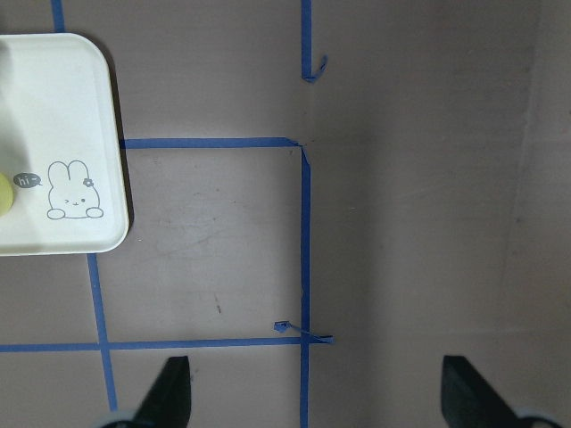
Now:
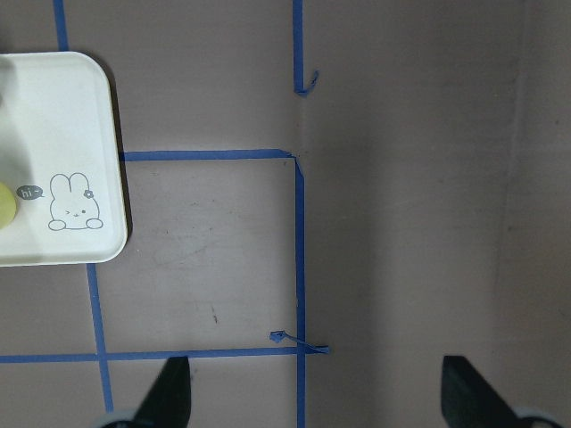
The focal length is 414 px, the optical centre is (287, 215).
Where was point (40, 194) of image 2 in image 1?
[38, 182]
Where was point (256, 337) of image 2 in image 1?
[260, 327]
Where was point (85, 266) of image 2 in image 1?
[85, 255]
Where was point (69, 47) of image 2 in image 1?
[65, 28]
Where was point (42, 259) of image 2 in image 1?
[41, 248]
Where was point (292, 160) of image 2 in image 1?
[298, 148]
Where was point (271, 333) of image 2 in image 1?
[275, 324]
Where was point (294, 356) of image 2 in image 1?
[298, 346]
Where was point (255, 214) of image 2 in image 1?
[260, 204]
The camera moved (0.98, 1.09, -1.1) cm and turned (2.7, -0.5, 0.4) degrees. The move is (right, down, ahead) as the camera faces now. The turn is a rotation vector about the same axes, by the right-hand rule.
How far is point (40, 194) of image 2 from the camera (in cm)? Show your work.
Match in image 1: (38, 182)
Lens distortion: small
Without the rotation = (38, 182) rotated by (-2.7, 0.5, -0.4) degrees = (43, 203)
Disparity in y = 203 - 194 = 9 px, too small to triangulate
Estimated depth ≈ 45.0 cm
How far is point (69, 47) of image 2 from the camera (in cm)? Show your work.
Match in image 1: (65, 28)
Lens distortion: small
Without the rotation = (65, 28) rotated by (-2.7, 0.5, -0.4) degrees = (73, 53)
Disparity in y = 53 - 47 = 6 px, too small to triangulate
Estimated depth ≈ 42.0 cm
